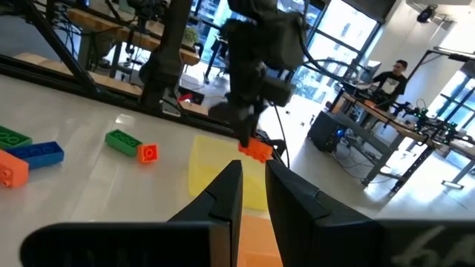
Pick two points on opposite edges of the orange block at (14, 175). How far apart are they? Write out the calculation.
Actual span ≈ 4.1 cm
Opposite edges: (14, 156), (14, 188)
Apparent span = 188 - 156 = 32 px
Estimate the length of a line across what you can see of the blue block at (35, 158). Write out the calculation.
Actual span ≈ 3.7 cm
Opposite edges: (33, 144), (37, 168)
Apparent span = √((37 - 33)² + (168 - 144)²) = 24 px
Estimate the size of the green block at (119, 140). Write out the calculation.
Actual span ≈ 6.6 cm
Opposite edges: (107, 134), (137, 149)
Apparent span = √((137 - 107)² + (149 - 134)²) = 34 px
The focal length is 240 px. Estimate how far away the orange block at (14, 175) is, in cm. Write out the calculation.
Distance from the camera = focal length · actual span / apparent span = 240 · 4.1 / 32 = 30.7 cm
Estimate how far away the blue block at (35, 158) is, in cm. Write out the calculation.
Distance from the camera = focal length · actual span / apparent span = 240 · 3.7 / 24 = 37.0 cm
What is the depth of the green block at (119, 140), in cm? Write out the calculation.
Distance from the camera = focal length · actual span / apparent span = 240 · 6.6 / 34 = 46.6 cm
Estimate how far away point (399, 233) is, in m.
0.04
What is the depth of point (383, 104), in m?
3.46
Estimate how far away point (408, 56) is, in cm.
454.1
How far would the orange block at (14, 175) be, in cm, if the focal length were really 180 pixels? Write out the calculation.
Distance from the camera = focal length · actual span / apparent span = 180 · 4.1 / 32 = 23.1 cm
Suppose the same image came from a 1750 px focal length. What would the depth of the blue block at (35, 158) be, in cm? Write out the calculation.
Distance from the camera = focal length · actual span / apparent span = 1750 · 3.7 / 24 = 269.8 cm
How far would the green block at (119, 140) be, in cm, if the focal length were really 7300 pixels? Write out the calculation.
Distance from the camera = focal length · actual span / apparent span = 7300 · 6.6 / 34 = 1417.1 cm
